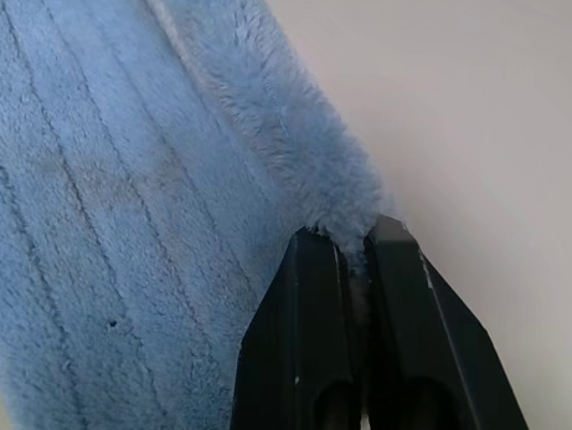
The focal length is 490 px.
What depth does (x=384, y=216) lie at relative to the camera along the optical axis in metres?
0.080

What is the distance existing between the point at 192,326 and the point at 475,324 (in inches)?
1.93

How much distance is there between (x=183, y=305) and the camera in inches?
3.60

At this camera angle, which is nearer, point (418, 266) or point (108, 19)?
point (418, 266)

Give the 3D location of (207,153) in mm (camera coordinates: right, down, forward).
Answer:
(-16, -13, 105)

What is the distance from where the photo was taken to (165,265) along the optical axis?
9.4 centimetres

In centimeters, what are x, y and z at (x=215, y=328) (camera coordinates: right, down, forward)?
(-1.3, 2.1, 9.0)

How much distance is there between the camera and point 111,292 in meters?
0.090

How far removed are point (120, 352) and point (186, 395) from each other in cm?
1.4

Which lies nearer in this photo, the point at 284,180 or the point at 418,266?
the point at 418,266

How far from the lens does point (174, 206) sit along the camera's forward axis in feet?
0.329

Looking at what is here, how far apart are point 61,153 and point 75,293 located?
1.22 inches

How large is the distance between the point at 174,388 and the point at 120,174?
44 mm

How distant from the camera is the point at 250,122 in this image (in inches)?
4.05

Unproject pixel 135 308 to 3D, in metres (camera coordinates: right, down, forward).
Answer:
(-0.027, 0.017, 0.090)

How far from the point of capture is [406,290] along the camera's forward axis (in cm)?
6.7

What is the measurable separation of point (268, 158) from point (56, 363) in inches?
2.11

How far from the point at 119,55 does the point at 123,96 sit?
1.1 centimetres

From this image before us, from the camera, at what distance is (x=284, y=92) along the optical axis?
10.0 centimetres

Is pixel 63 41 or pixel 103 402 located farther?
pixel 63 41

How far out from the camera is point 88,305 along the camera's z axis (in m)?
0.089
